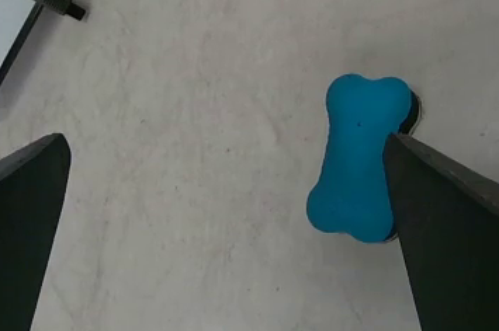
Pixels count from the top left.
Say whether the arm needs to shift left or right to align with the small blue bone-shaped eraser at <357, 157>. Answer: right
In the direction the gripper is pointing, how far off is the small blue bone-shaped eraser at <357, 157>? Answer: about 44 millimeters
